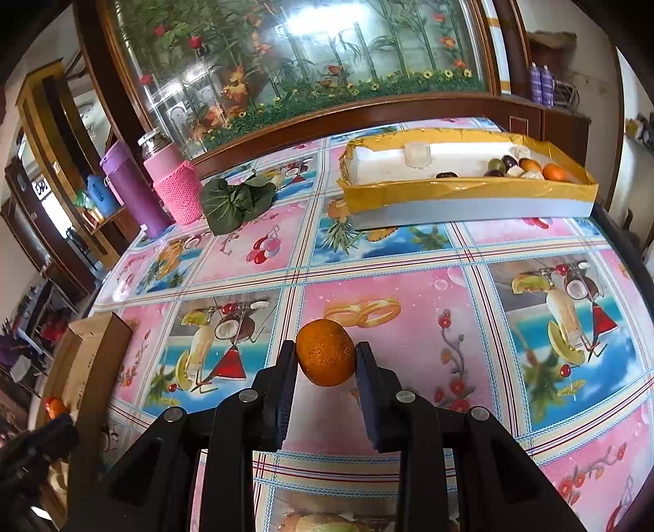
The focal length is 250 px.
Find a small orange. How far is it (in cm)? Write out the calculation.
Pixel: (323, 346)
Opposite edges: (317, 319), (334, 385)
Size in the image = sqrt((334 - 317)**2 + (385 - 319)**2) = 68 px
True size ~ 3.2 cm
Depth = focal length * true size / size in the image = 250 * 3.2 / 68 = 11.8 cm
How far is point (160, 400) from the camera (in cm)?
16.5
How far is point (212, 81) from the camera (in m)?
0.861
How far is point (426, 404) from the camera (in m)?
0.073
